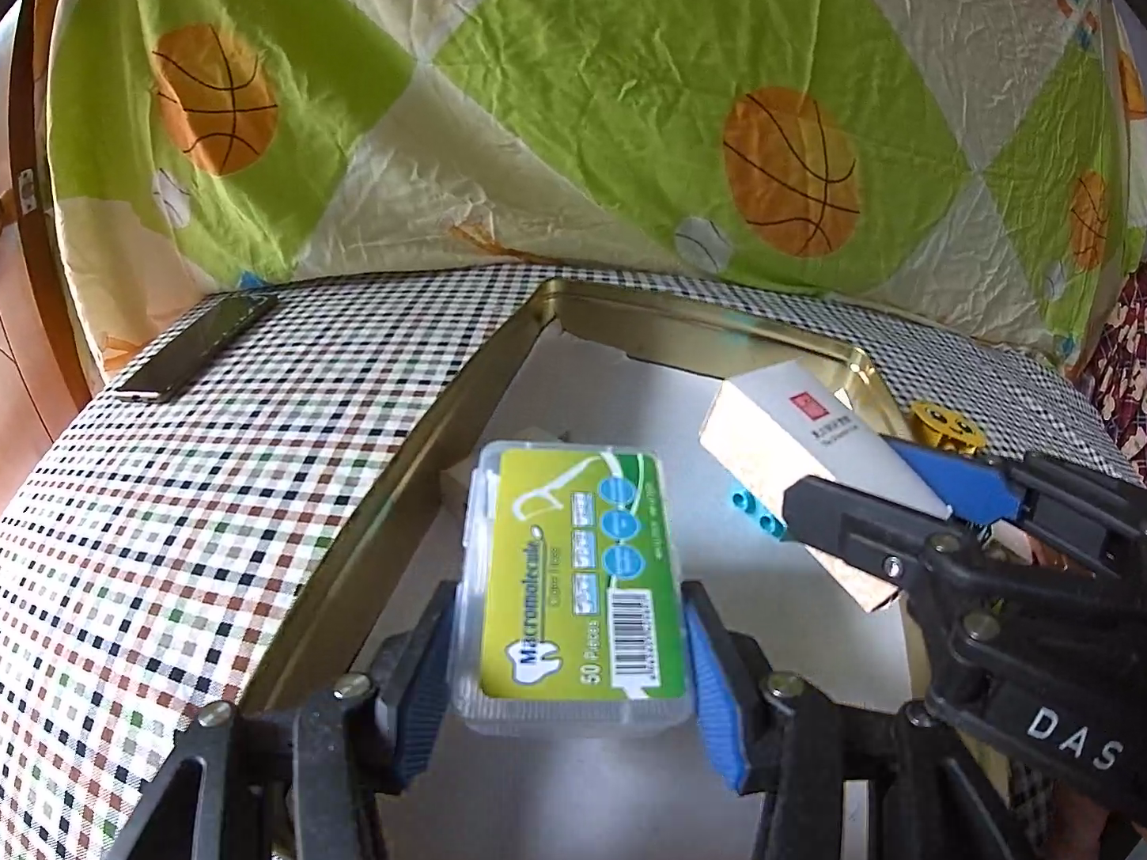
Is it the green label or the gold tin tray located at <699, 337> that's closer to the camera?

The green label

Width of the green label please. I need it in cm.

4.2 cm

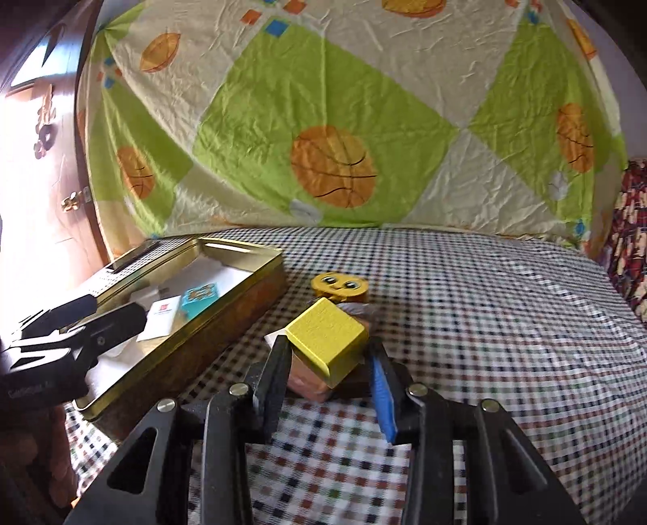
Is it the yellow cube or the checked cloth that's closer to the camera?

The yellow cube

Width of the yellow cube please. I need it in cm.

3.3 cm

